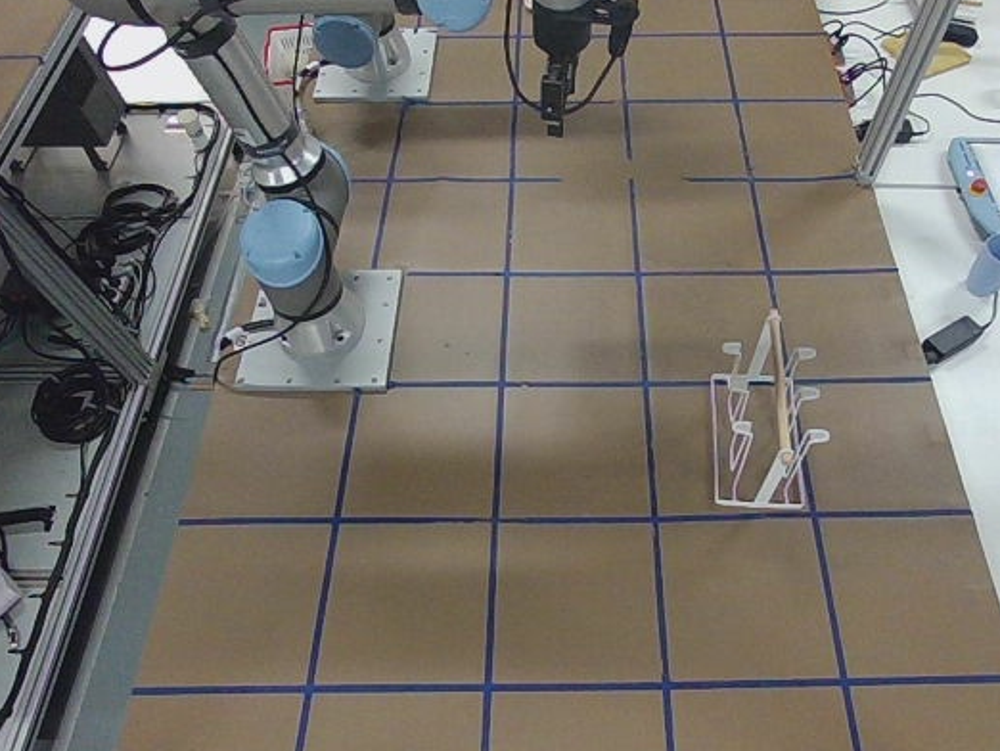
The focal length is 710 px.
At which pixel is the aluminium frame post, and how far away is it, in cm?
(943, 8), 109.7 cm
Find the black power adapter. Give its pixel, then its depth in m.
(966, 330), 1.299 m
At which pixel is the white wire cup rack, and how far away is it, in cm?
(759, 445), 111.8 cm
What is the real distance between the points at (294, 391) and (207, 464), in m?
0.173
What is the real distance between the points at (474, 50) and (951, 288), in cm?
116.5
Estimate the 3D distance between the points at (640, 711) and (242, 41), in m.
1.018
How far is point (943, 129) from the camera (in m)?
1.598
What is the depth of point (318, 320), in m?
1.137
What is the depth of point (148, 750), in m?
0.908
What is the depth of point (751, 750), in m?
0.906
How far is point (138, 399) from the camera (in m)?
1.944
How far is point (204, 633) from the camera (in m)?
0.982
